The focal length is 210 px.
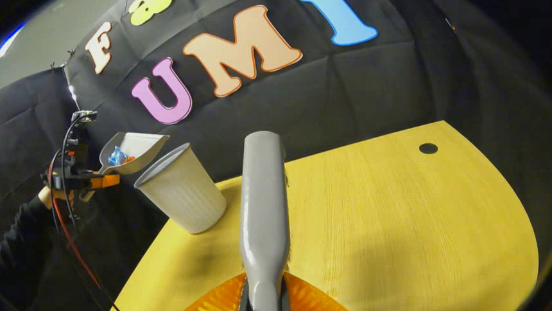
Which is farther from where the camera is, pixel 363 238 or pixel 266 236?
pixel 363 238

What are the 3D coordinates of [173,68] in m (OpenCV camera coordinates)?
(-0.386, -0.404, 0.670)

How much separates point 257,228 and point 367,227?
296 millimetres

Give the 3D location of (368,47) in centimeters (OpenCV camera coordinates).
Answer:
(30.3, -41.2, 53.5)

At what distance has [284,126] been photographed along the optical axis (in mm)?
722

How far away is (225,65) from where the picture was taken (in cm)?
64.4

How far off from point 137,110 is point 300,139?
0.739 meters

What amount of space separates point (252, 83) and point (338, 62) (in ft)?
0.975

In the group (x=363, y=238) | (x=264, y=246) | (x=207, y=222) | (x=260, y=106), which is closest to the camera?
(x=264, y=246)

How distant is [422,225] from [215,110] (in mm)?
736

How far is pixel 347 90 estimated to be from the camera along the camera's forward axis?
62.3 centimetres

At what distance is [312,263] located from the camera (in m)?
0.301

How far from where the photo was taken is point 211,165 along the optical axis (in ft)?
2.794

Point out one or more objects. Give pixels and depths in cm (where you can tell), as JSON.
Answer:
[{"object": "counter", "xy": [398, 235], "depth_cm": 27.6}, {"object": "garbage bin", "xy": [182, 193]}, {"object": "broom", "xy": [263, 204], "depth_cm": 11.6}, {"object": "dark sleeve", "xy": [22, 229]}, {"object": "dustpan", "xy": [133, 149]}]

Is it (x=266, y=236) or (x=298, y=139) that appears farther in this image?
(x=298, y=139)

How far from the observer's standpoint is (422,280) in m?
0.181

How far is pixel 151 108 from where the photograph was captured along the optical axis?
76.1 centimetres

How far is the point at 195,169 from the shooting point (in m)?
0.498
